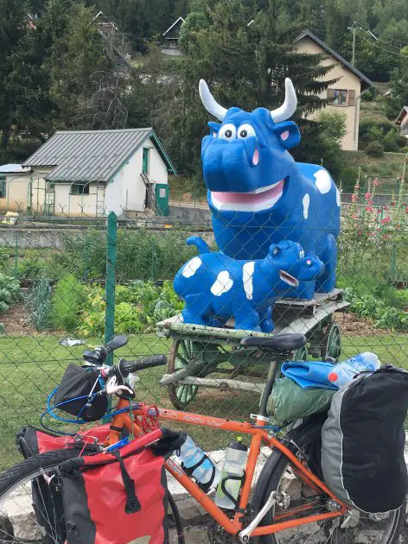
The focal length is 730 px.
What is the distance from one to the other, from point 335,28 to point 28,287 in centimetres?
7226

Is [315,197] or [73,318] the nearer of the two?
[315,197]

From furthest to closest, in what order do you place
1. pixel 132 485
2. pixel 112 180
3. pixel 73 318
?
pixel 112 180 → pixel 73 318 → pixel 132 485

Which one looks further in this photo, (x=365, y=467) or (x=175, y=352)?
(x=175, y=352)

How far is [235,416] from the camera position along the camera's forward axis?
593 centimetres

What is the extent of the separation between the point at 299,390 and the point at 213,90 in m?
38.6

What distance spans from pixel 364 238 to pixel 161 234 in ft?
12.6

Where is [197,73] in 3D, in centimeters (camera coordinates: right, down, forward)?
(-36, -1136, 4169)

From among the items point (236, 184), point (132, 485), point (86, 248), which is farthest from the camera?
point (86, 248)

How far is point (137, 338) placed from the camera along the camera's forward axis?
904 cm

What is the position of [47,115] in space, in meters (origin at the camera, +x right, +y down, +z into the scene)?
(-9.26, -9.28, 43.44)

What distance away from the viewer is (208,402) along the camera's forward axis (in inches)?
249

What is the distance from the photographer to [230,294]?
5.50m

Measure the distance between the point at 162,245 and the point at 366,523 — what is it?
925 cm

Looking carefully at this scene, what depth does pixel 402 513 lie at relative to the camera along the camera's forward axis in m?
3.53

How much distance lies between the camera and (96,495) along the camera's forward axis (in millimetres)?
2646

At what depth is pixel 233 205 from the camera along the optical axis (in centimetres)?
567

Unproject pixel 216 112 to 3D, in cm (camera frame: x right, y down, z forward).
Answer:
(11, -132, 603)

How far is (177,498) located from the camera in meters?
3.30

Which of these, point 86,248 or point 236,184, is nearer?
point 236,184

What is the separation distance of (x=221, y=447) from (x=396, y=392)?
2.01m

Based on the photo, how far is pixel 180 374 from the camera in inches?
221

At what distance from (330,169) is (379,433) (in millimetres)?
40262
